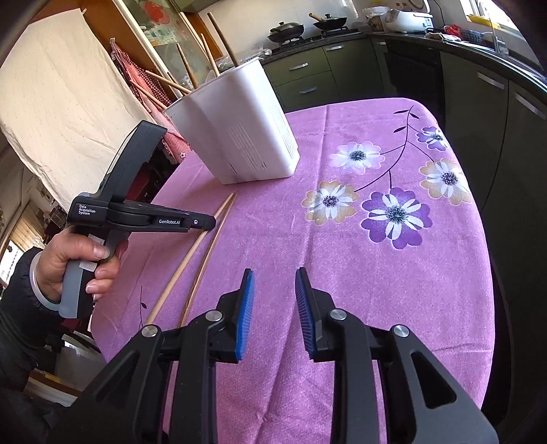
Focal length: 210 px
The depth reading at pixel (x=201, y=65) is 4.1 ft.
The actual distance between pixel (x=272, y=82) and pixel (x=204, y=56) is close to 2.1 ft.
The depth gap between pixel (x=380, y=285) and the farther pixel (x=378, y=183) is 0.2 ft.
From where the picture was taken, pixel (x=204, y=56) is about 4.2 ft away.
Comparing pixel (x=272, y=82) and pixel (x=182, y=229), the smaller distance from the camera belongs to pixel (x=182, y=229).
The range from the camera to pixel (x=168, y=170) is 7.2 ft.
